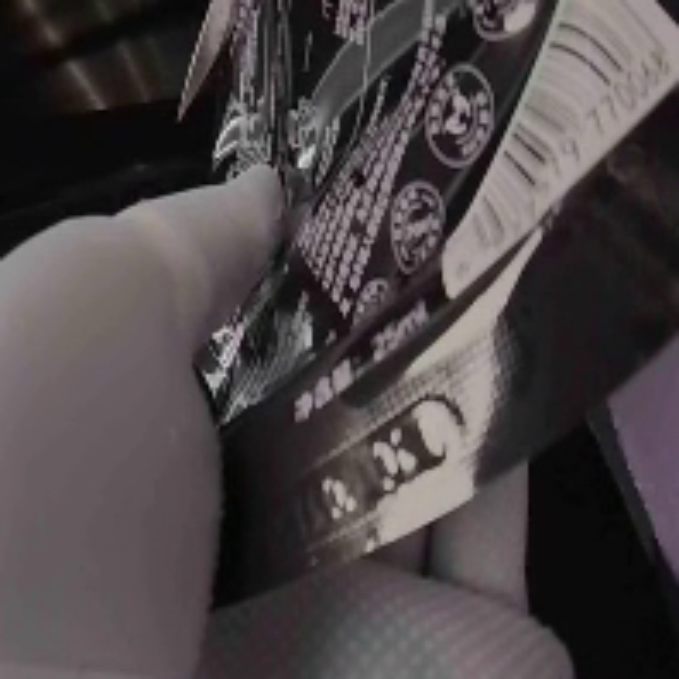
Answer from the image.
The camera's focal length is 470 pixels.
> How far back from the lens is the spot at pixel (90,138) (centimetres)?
Estimated at 108.6 cm.
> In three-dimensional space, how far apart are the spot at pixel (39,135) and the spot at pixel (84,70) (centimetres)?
They're about 20.9 cm apart.
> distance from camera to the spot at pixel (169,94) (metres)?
1.067 m.
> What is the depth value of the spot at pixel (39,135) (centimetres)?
The camera is 102.8 cm from the spot at pixel (39,135).
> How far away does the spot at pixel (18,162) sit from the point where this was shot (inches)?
41.2 in from the camera.
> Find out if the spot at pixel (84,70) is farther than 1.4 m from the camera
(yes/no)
no
